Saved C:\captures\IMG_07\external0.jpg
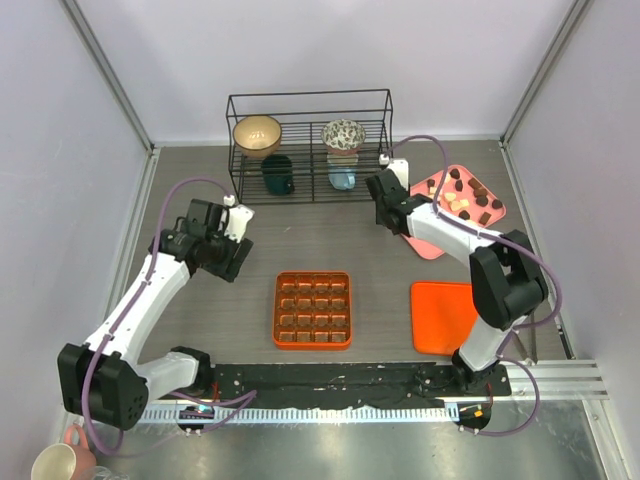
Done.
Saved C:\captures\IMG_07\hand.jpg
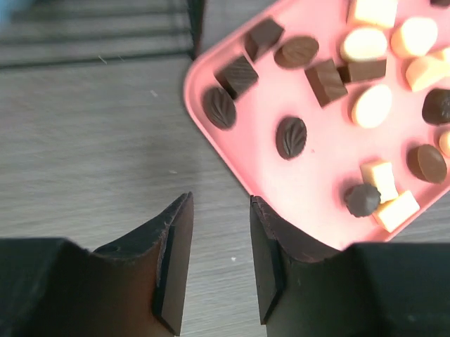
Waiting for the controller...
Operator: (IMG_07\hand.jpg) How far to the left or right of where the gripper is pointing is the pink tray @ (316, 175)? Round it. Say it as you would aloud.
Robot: right by eight centimetres
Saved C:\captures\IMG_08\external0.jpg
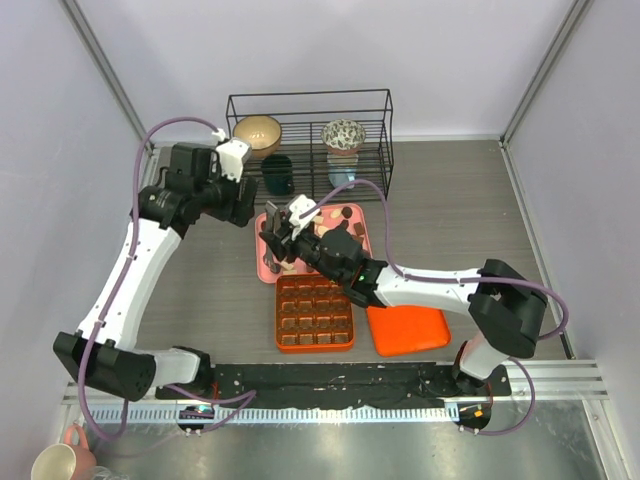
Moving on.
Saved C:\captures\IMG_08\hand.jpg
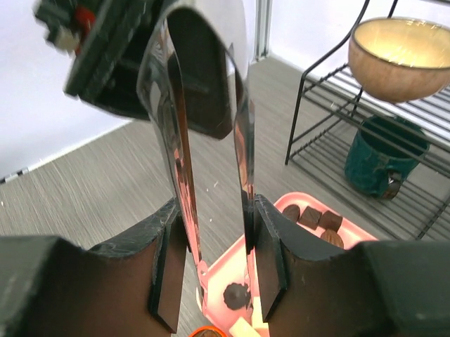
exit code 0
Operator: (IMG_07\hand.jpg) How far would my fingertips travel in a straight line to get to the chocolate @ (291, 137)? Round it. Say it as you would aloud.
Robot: ten centimetres
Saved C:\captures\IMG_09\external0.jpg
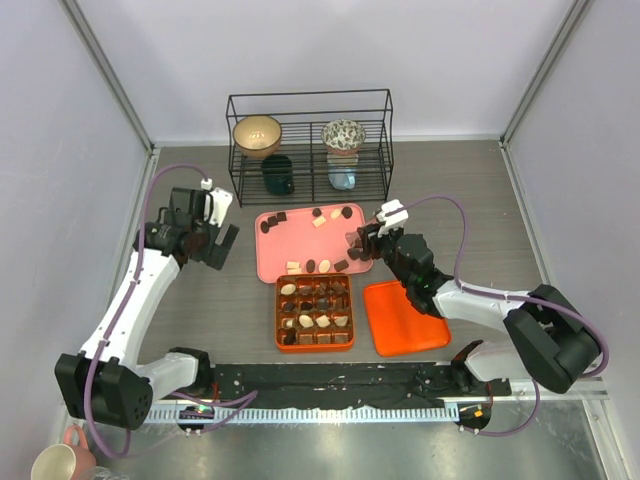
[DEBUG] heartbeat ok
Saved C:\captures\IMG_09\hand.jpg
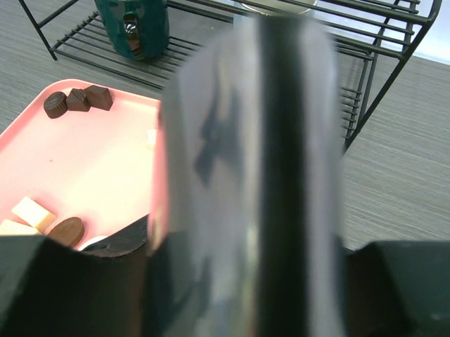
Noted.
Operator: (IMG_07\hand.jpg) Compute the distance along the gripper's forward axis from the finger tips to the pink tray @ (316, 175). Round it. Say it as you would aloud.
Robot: seven centimetres
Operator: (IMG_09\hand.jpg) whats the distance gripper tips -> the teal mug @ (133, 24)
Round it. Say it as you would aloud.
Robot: twenty-six centimetres
